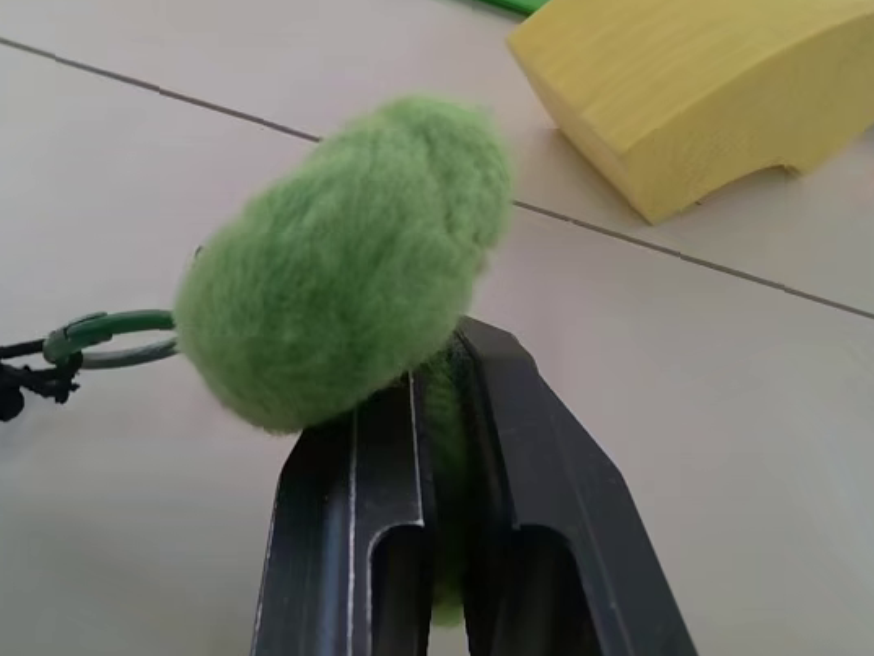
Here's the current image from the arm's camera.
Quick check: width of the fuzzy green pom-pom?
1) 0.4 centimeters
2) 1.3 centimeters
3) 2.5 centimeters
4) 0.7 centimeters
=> 3) 2.5 centimeters
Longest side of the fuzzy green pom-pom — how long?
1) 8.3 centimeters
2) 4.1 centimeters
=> 2) 4.1 centimeters
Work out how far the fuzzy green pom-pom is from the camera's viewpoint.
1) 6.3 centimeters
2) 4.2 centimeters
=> 1) 6.3 centimeters
